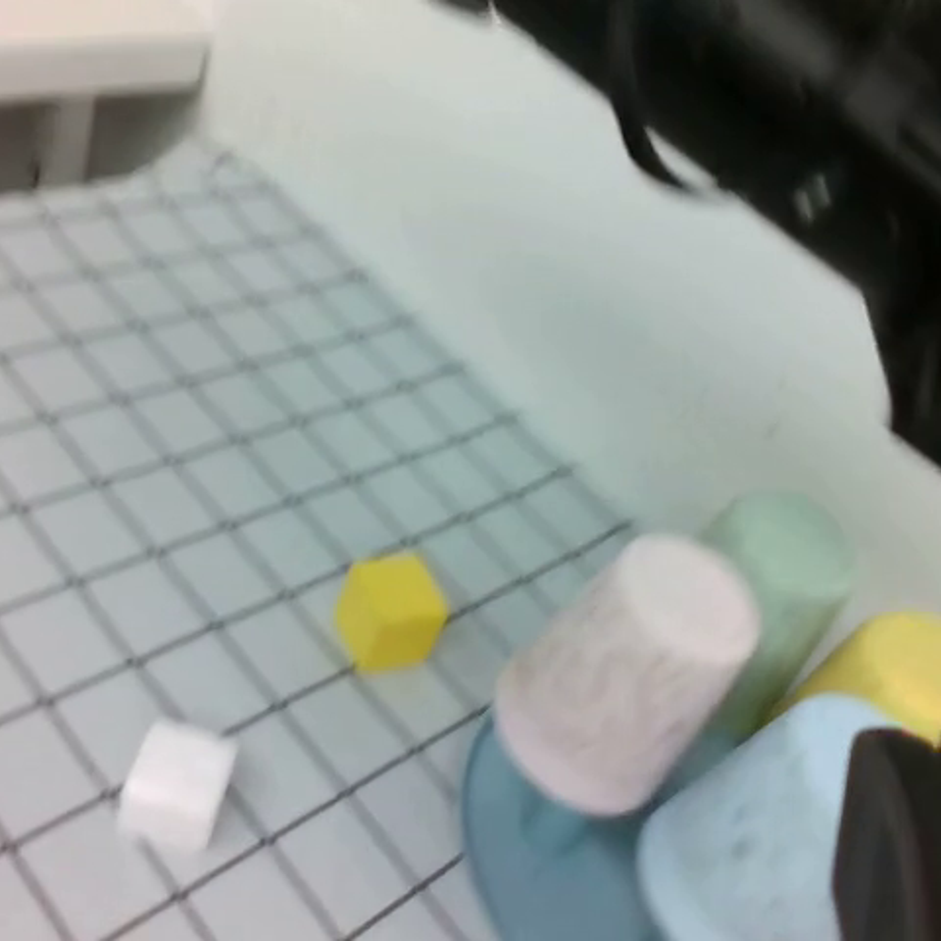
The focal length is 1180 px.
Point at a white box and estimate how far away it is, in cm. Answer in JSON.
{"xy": [181, 773], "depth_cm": 41.9}
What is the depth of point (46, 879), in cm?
40.3
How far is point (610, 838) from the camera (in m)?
0.48
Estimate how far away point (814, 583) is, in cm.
41.9
